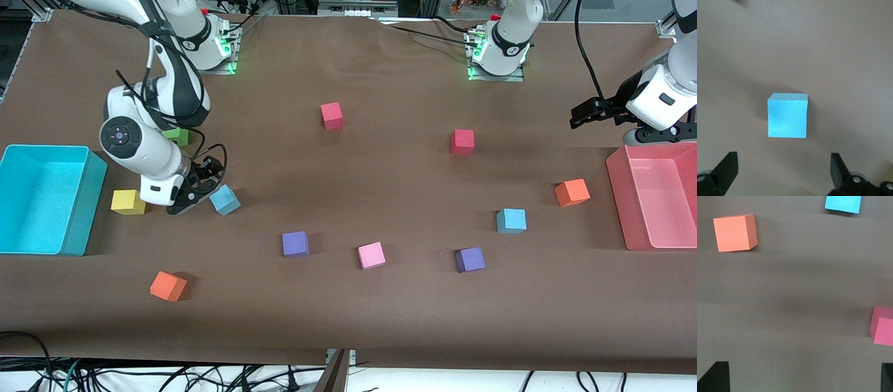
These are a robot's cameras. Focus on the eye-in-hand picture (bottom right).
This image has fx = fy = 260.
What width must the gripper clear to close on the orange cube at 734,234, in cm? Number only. 7.6
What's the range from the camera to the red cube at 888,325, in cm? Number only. 51.5
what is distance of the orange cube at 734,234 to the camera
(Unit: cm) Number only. 47.1
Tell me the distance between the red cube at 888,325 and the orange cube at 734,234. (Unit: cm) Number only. 34.6
